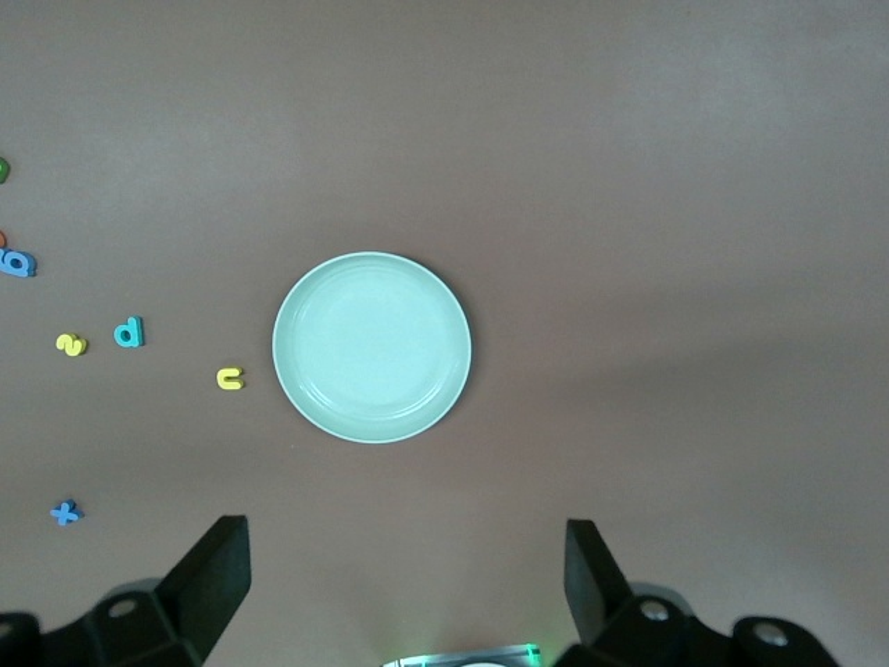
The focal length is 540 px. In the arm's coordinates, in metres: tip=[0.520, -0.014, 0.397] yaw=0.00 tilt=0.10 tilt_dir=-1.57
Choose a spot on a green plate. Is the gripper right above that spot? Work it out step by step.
Green plate: at (370, 348)
Going straight down, the gripper lands at: (433, 312)
Error right in the image ≈ -0.066 m
Error up in the image ≈ -0.037 m
Image right, in the arm's axes = (cos(yaw), sin(yaw)) = (cos(0.00), sin(0.00)) = (1.000, 0.000)
Image up, in the arm's axes = (-sin(yaw), cos(yaw)) = (0.000, 1.000)
Move = error right × image right + error up × image up = -0.066 × (1.000, 0.000) + (-0.037) × (0.000, 1.000) = (-0.066, -0.037) m
Target = tip + move = (0.520, -0.014) + (-0.066, -0.037) = (0.454, -0.051) m
Distance to move = √((-0.066)² + (-0.037)²) = 0.076 m
Lined up (within 0.02 m)? 0.076 ≥ 0.02, so no
